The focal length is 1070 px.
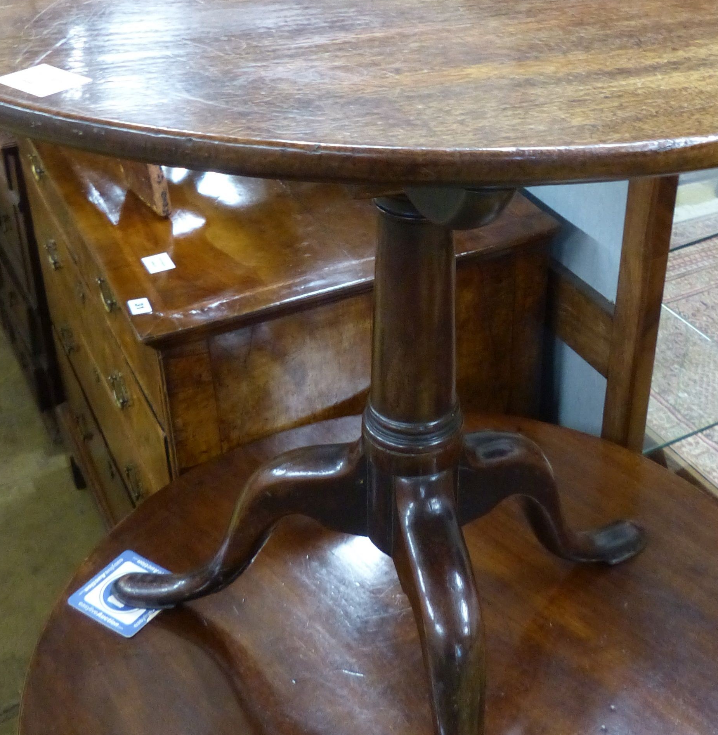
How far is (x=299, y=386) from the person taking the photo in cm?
125

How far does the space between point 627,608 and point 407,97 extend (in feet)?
2.14

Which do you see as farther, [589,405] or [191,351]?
[589,405]

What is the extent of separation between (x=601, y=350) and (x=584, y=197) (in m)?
0.19

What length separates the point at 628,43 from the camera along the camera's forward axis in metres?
0.65

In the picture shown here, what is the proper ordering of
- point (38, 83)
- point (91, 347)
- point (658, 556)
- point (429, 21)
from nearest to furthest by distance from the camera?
point (38, 83), point (429, 21), point (658, 556), point (91, 347)

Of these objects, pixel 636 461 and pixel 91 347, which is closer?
pixel 636 461

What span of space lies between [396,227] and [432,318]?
83mm

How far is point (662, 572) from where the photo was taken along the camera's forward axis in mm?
1074

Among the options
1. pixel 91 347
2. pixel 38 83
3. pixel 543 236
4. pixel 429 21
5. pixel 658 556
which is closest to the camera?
pixel 38 83

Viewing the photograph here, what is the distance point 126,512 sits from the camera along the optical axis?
1639 mm

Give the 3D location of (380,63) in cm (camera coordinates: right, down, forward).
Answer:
(1, -17, 62)

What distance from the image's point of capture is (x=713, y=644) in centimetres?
98

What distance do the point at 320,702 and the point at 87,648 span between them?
232 millimetres

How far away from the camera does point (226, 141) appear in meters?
0.51

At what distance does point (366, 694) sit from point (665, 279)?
58cm

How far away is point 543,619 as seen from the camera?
104 centimetres

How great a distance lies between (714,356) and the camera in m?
1.39

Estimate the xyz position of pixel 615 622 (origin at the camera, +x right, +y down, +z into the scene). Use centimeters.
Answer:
(25, 25, 103)

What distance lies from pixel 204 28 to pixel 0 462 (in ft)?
4.89

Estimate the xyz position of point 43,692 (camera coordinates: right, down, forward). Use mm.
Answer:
(-287, 296, 976)

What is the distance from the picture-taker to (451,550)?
34.4 inches

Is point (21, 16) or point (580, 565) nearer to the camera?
point (21, 16)
